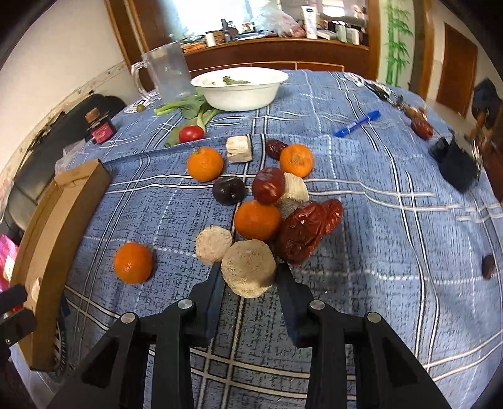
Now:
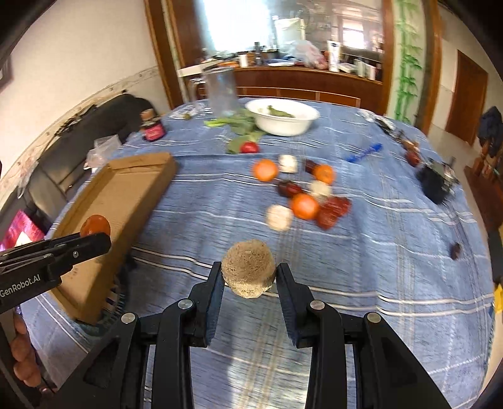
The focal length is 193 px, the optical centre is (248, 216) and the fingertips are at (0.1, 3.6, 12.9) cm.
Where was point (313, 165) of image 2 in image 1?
[279, 148]
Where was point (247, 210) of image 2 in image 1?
[174, 234]
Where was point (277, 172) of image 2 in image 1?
[221, 165]
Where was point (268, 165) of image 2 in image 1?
[207, 156]
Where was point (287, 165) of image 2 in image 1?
[237, 150]
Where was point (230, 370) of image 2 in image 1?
out of view
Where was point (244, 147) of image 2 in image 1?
[184, 134]
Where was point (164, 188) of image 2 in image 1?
[94, 205]
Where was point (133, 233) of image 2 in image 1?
[63, 269]
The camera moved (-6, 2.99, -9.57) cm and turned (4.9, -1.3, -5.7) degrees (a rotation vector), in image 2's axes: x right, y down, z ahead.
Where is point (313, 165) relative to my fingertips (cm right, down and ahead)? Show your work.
Same point in image 1: (279, 148)
Lens distortion: too large to triangulate
Depth ≈ 28.1 cm
Right of the camera ≈ 10.1 cm
Down from the camera ≈ -7.9 cm
From the fingertips = (right, down, depth) − fingertips = (10.1, -7.9, 28.1) − (0.1, 3.6, 12.9) = (10.0, -11.5, 15.2) cm
Is that point where the fingertips would close? no
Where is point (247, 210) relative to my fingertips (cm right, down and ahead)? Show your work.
Same point in image 1: (174, 234)
Lens distortion: small
Without the rotation = (174, 234) rotated by (-4.9, 1.3, 5.7) degrees = (176, 243)
Disparity in x = 176 − 247 = -71 px
Pixels from centre = 176 − 248 = -72 px
Depth = (focal length × move right − pixels from centre × move ahead) ÷ disparity = (193 × (-6) − (-72) × (-9.57)) ÷ (-71) = (-1158 − 689.04) ÷ (-71) = -1847.04 ÷ (-71) = 26.0 cm
Right of the camera = (x − centre x) × depth ÷ focal length = (247 − 248) × 26.0 ÷ 193 = -0.1 cm
Down from the camera = (y − centre y) × depth ÷ focal length = (210 − 216) × 26.0 ÷ 193 = -0.8 cm
From the fingertips = (right, down, depth) − fingertips = (-0.1, -0.8, 26.0) − (0.1, 3.6, 12.9) = (-0.2, -4.4, 13.1) cm
Is that point where the fingertips would close? no
